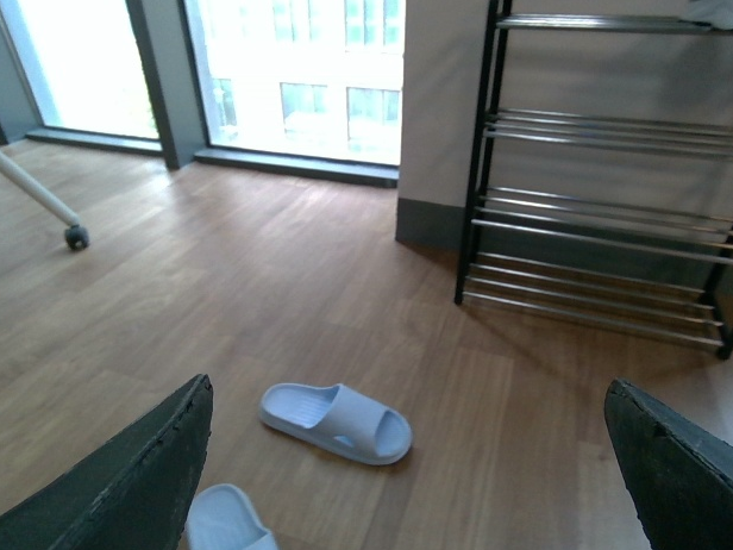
What is the depth value of the surface at (170,160)? A rough figure will do. 66 inches
Estimate how far from the lens the surface at (336,170) is. A rough figure will do. 62 inches
From the camera, how far is the surface at (168,485)? A rough figure will do. 3 inches
Depth check: which is nearer the camera, the surface at (732,432) or the surface at (167,133)? the surface at (732,432)
How distant is the surface at (168,485) from the surface at (101,430)? A rough figure will do. 30 inches
How far into the scene is the surface at (101,430), counting from the camera? A rough figure will do. 28 inches
